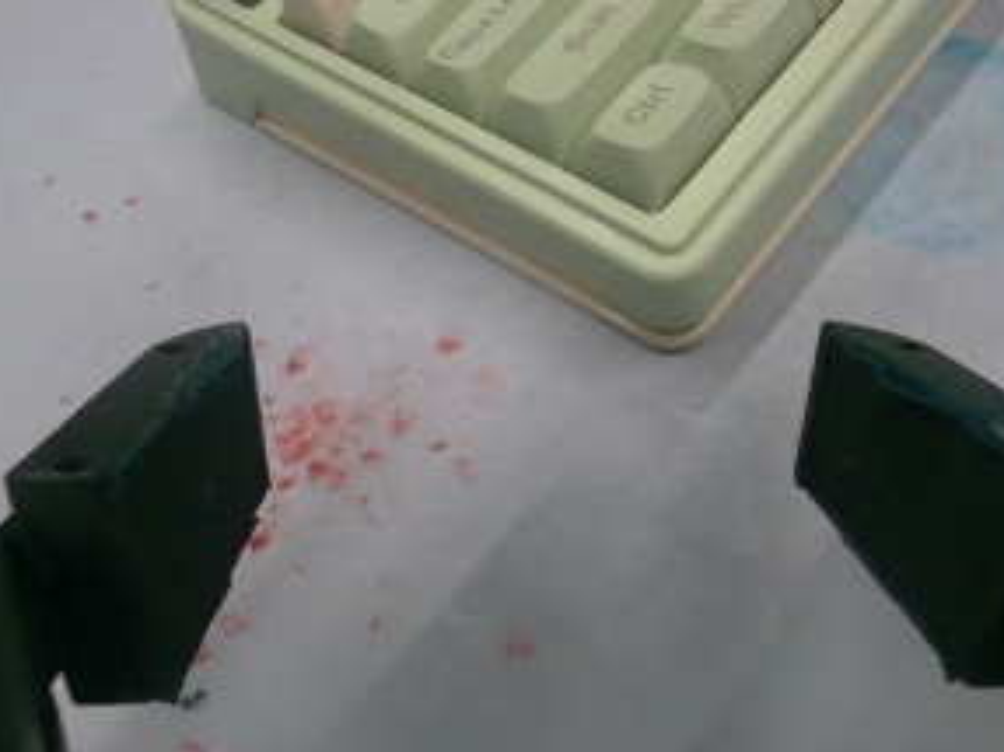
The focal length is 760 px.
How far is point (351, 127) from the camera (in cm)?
15.0
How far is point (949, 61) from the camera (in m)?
0.142
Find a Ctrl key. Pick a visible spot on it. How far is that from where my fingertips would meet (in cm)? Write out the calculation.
Where the fingertips would meet: at (527, 387), depth: about 10.8 cm
Ctrl key: at (666, 110), depth: about 11.8 cm
Ahead = object depth - fingertip depth = 11.8 - 10.8 = 1.0 cm
Right of the fingertips: about 2.2 cm
Down from the fingertips: about -4.4 cm
Straight-line distance = sqrt(ahead^2 + right^2 + down^2) = sqrt(1.0^2 + 2.2^2 + (-4.4)^2) = 5.0 cm
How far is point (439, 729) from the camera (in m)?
0.115
